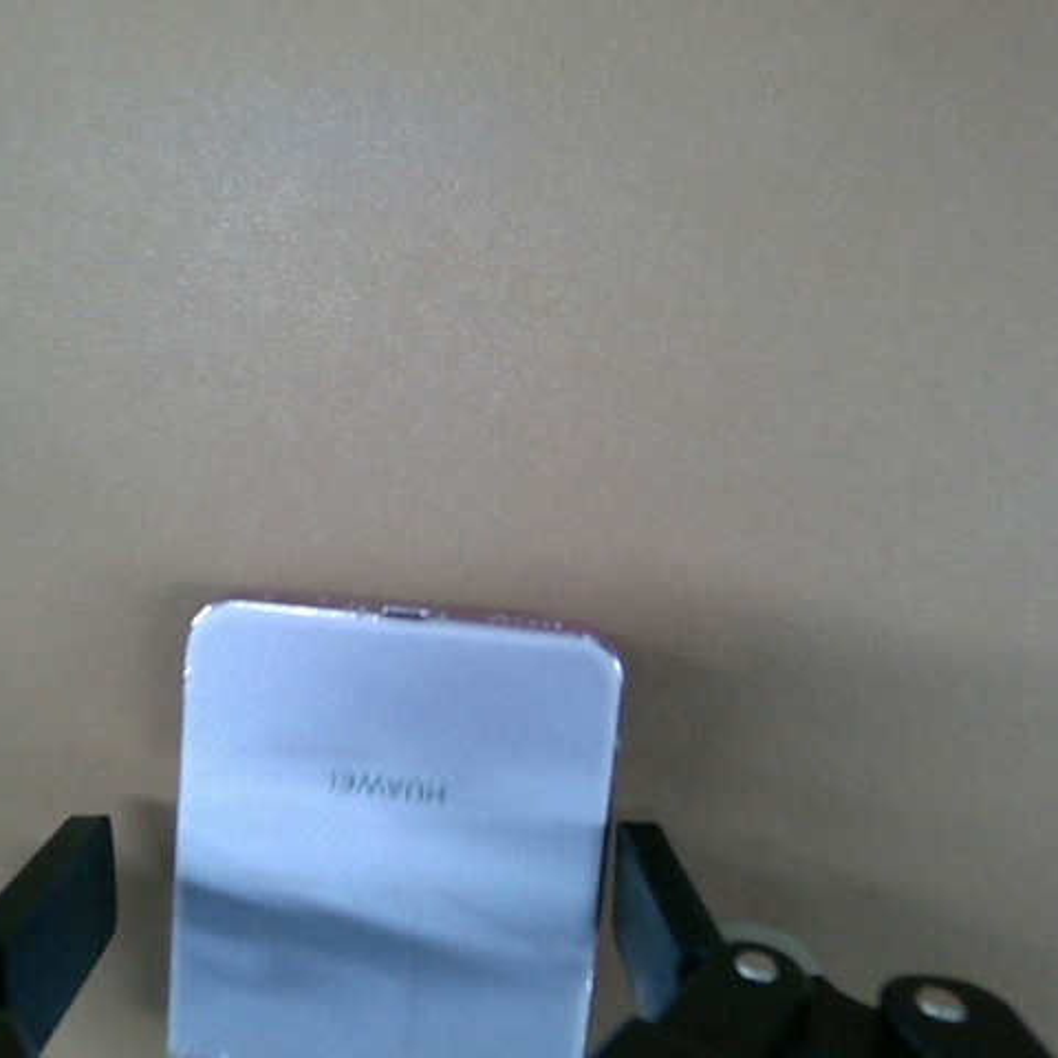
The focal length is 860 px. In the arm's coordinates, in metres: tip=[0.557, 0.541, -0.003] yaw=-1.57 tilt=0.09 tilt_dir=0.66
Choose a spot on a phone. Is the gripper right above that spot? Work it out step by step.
Phone: at (402, 765)
Where the gripper would land: (372, 842)
Gap right in the image ~ 0.007 m
Gap up in the image ~ 0.022 m
Image right, in the arm's axes = (cos(yaw), sin(yaw)) = (cos(-1.57), sin(-1.57)) = (0.001, -1.000)
Image up, in the arm's axes = (-sin(yaw), cos(yaw)) = (1.000, 0.001)
Move = gap right * image right + gap up * image up = 0.007 * (0.001, -1.000) + 0.022 * (1.000, 0.001) = (0.022, -0.007) m
Target = tip + move = (0.557, 0.541) + (0.022, -0.007) = (0.579, 0.534) m
Distance to move = sqrt(0.022**2 + (-0.007)**2) = 0.023 m
Lined up (within 0.02 m)? 0.023 >= 0.02, so no
